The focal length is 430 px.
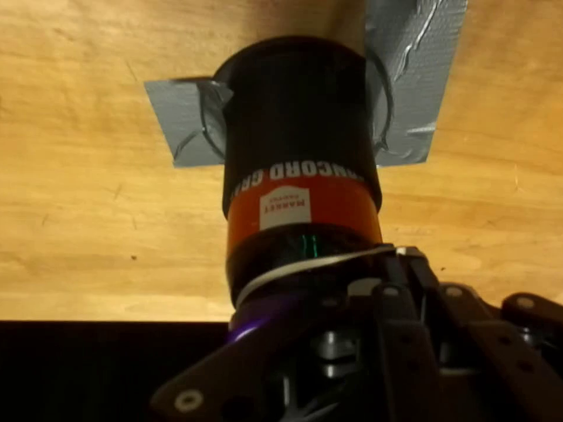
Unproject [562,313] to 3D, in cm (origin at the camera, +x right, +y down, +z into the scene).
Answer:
(7.6, 2.8, 11.0)

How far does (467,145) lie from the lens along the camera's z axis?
0.895 ft

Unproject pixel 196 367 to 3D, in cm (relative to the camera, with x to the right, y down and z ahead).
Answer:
(-1.9, 3.5, 9.7)

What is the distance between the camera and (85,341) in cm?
74.1

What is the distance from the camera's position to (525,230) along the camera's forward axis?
359mm

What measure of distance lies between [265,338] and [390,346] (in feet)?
0.100

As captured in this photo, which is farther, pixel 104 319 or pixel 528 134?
pixel 104 319

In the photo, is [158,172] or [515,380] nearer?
[515,380]

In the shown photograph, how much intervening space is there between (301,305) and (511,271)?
0.384m

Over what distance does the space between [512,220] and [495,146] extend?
4.05 inches

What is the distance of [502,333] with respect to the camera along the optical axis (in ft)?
0.314

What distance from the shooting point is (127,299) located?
43.5 centimetres

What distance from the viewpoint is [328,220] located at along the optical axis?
169mm

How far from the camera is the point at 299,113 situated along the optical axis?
0.650ft

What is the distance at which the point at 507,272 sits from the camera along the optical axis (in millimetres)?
424

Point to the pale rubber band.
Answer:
(302, 267)

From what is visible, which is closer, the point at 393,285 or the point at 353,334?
the point at 353,334
